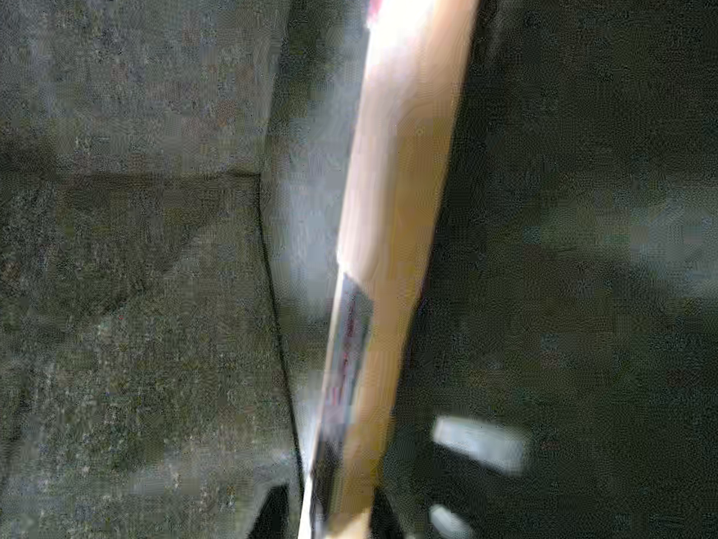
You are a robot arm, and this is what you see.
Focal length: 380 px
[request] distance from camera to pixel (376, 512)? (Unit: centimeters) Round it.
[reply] 8 centimeters
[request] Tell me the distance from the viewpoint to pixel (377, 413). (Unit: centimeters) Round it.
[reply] 8 centimeters
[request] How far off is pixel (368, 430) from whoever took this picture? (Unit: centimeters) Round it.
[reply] 8 centimeters
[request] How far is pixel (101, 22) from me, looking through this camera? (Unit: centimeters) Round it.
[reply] 18 centimeters
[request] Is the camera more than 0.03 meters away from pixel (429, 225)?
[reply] yes
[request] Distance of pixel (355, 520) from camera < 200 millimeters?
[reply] yes
